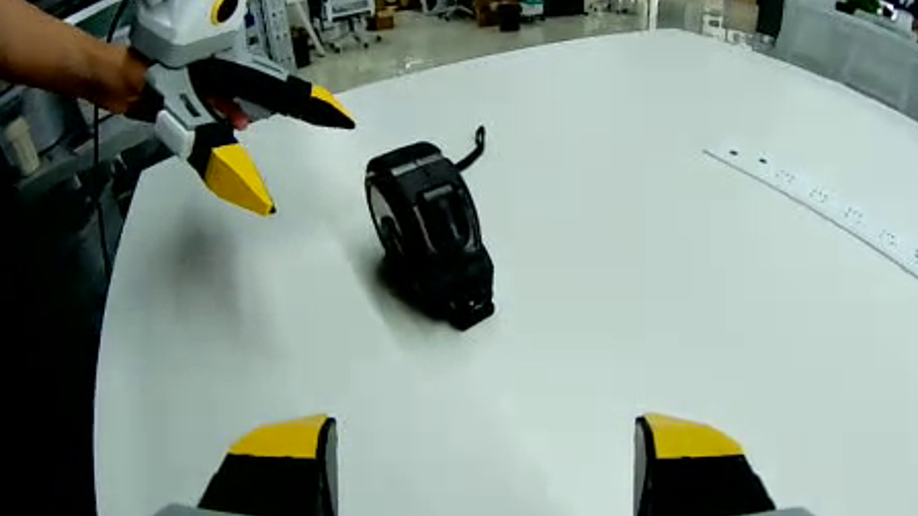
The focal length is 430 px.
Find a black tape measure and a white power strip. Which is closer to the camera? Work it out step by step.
Black tape measure: at (437, 265), depth: about 23.1 cm
White power strip: at (802, 197), depth: about 33.0 cm
Comparison: 23.1 < 33.0
Closer: black tape measure
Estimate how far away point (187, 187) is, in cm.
41.4
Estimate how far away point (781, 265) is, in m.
0.264
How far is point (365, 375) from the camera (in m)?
0.217
